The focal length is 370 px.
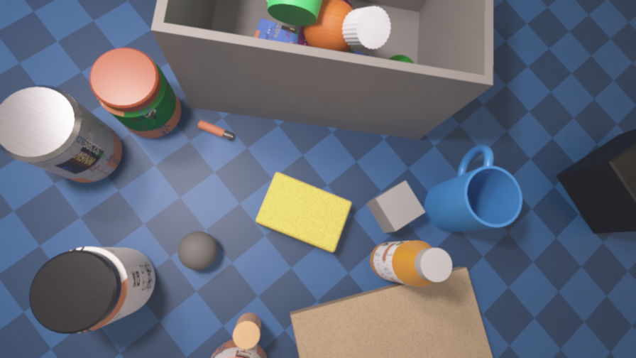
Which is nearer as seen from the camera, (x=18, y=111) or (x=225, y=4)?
(x=18, y=111)

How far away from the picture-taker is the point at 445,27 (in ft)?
1.44

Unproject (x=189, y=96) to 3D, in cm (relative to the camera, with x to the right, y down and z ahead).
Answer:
(-15.1, -9.6, 43.5)

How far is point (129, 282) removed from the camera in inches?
13.46

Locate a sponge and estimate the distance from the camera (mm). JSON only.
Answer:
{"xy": [304, 212], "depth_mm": 433}

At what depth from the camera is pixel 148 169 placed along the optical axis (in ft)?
1.47

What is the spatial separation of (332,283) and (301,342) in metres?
0.07

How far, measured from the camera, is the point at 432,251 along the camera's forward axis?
0.33 m

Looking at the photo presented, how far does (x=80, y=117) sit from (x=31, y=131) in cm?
4.1

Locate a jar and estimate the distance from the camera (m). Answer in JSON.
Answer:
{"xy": [135, 92], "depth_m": 0.364}

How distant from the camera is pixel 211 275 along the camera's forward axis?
0.43 meters

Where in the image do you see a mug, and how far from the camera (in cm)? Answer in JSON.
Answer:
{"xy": [483, 195], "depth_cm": 46.0}

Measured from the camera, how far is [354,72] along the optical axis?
0.34m

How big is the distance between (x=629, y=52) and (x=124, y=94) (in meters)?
0.72

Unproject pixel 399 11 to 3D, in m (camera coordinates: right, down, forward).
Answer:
(0.117, -0.240, 0.534)

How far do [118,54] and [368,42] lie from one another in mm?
248

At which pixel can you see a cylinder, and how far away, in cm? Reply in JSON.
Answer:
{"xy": [247, 331], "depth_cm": 37.6}

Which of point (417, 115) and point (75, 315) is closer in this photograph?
point (75, 315)

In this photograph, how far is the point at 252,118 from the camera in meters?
0.48

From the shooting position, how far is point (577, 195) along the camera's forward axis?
50.3 centimetres

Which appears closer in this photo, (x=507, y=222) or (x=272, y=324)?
(x=507, y=222)
